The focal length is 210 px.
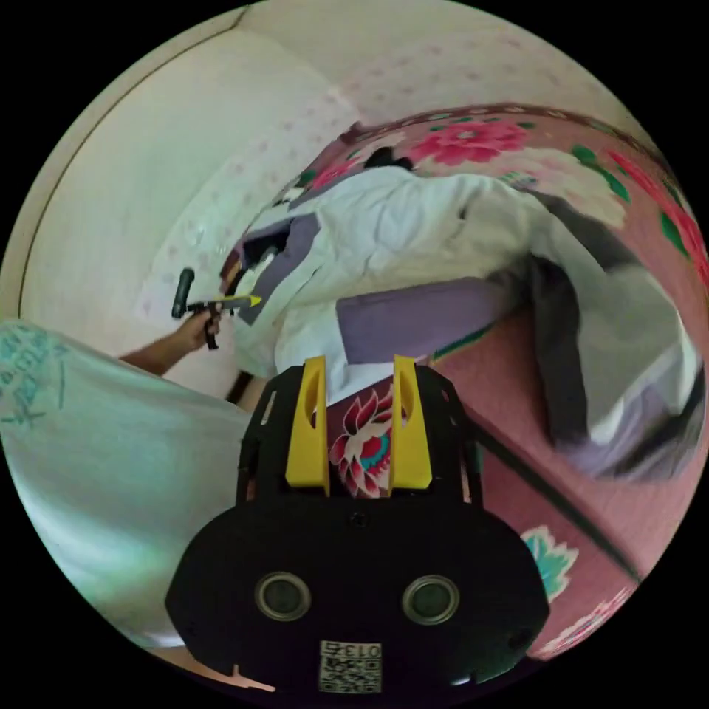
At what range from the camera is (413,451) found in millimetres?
69

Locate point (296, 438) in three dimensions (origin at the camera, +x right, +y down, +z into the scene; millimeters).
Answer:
(-23, 28, 73)

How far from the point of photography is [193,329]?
1.272 ft

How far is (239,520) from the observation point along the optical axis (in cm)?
4.3

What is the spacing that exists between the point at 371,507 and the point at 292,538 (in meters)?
0.023

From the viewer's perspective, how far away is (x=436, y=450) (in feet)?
0.226

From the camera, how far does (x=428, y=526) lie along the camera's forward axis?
4.2 cm

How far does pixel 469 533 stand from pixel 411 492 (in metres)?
0.024

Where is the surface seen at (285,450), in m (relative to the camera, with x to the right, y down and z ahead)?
(-0.026, 0.032, 0.069)

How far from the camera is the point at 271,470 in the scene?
63 millimetres

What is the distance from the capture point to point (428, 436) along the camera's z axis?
0.074m

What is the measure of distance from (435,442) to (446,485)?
0.056 ft

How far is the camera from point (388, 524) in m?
0.044

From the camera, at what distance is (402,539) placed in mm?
40

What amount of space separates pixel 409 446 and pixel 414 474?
1.1 cm

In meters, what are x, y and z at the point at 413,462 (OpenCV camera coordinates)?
(0.019, 0.034, 0.066)
